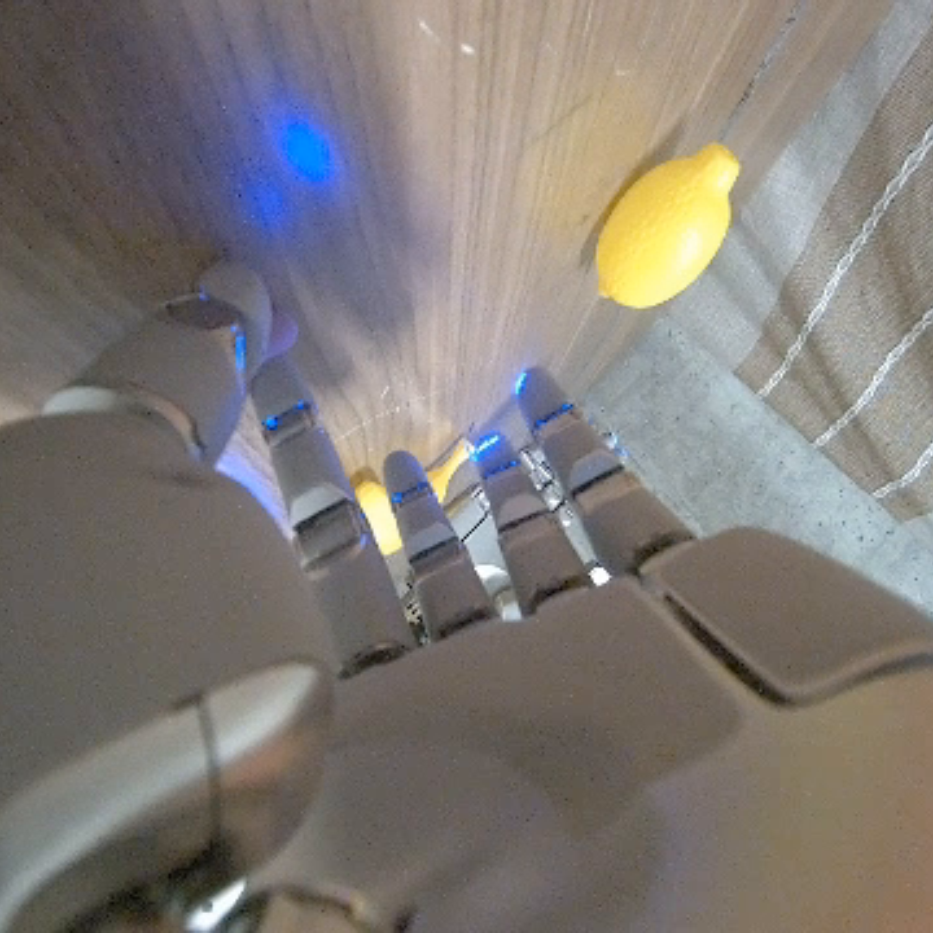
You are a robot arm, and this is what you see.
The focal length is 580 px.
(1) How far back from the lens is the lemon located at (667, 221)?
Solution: 10.8 in
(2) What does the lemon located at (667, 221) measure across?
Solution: 2.1 in
